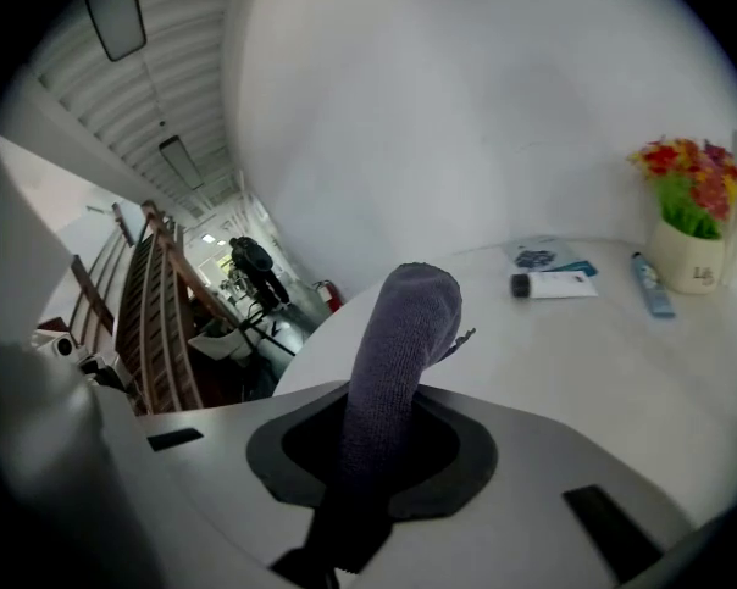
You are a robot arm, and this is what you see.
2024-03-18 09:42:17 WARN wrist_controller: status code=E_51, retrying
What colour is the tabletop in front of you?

White.

How far back is the point at column 454, row 374 relative to the point at column 406, row 387, as seen by the camera?

around 0.107 m

How much farther from the camera is the point at column 349, row 155 than the cloth seen at column 391, row 351?

around 0.459 m

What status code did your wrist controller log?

E_51

I'd like the distance from the camera to the point at column 337, row 172.

around 0.655 m

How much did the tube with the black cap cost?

I can't tell the price of the tube from what I see.

which is deeper the point at column 532, row 398 or the point at column 272, row 311

the point at column 272, row 311

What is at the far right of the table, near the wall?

It is a pale pot holding red, orange and yellow flowers with green stems.

